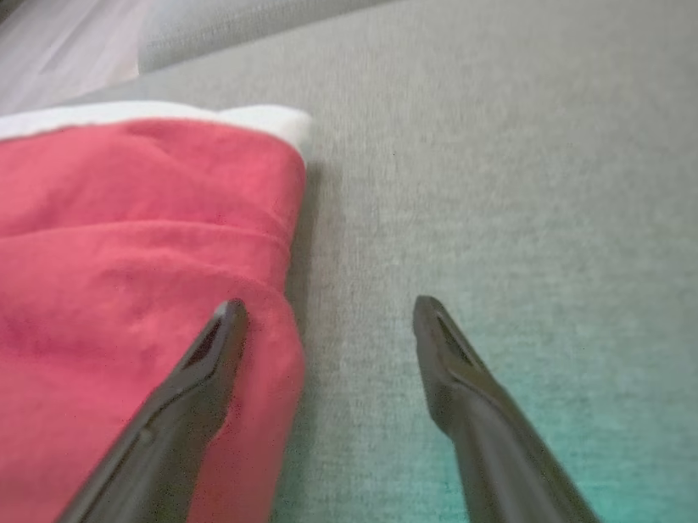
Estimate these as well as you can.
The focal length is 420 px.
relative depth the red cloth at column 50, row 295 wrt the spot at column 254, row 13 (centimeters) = -32.2
